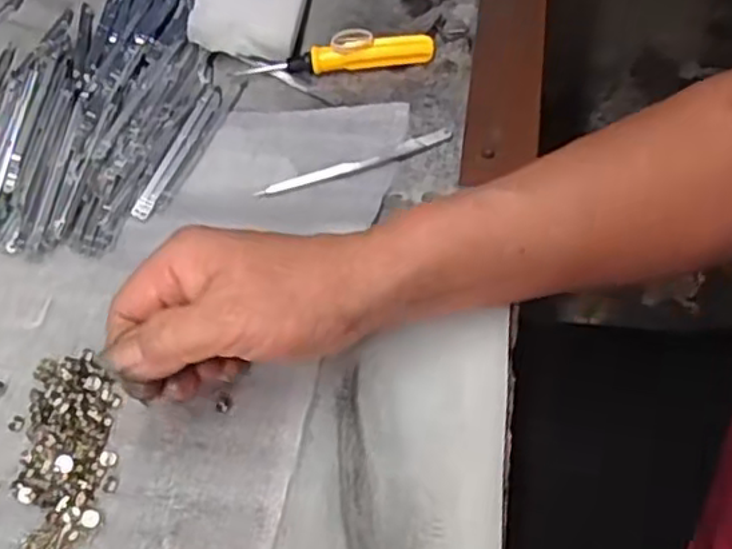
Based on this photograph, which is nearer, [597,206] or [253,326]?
[253,326]

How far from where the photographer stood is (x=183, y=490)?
0.340 meters

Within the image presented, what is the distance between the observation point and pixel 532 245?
314mm

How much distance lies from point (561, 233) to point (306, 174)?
148 mm

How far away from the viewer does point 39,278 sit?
39.4 cm

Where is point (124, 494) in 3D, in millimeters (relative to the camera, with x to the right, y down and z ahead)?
(-103, 93, 341)

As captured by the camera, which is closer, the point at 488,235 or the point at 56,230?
the point at 488,235

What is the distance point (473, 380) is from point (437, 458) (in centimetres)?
3.8

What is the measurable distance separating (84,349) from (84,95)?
14.9 cm

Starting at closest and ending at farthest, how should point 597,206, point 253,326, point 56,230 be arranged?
point 253,326 → point 597,206 → point 56,230

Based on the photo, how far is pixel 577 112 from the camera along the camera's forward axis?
1.150 m

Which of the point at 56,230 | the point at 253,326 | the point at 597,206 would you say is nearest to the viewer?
the point at 253,326

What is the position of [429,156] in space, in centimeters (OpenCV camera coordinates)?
(3.3, -6.2, 41.1)

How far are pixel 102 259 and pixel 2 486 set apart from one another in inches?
4.46

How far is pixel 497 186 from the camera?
0.316m

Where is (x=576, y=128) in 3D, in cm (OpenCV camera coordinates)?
(30.4, -21.3, 114.2)

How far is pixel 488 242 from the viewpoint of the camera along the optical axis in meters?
0.309

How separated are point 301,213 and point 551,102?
856mm

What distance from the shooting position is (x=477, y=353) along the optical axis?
0.351 m

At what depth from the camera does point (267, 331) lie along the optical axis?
28.4cm

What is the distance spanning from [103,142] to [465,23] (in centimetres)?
21.5

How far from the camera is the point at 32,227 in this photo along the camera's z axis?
393 mm

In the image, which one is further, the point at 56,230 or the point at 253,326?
the point at 56,230
